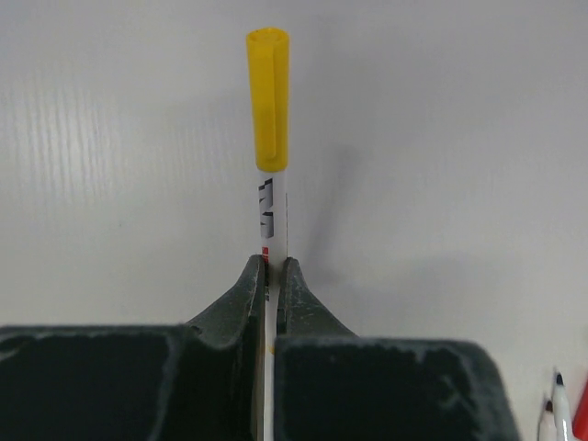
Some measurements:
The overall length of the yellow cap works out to 4.2cm.
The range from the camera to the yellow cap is 9.7cm.
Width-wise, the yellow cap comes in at 1.0cm.
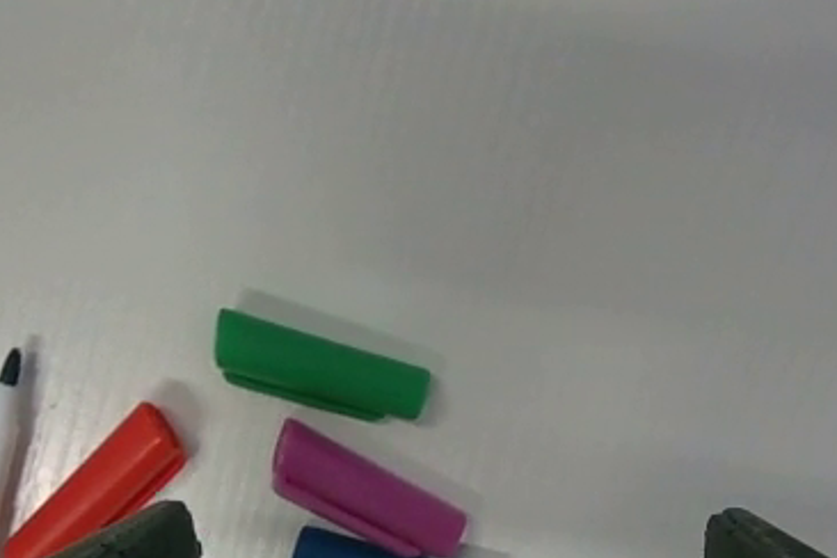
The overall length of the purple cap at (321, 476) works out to 4.2cm.
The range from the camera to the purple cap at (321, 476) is 17.7cm.
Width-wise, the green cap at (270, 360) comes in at 1.3cm.
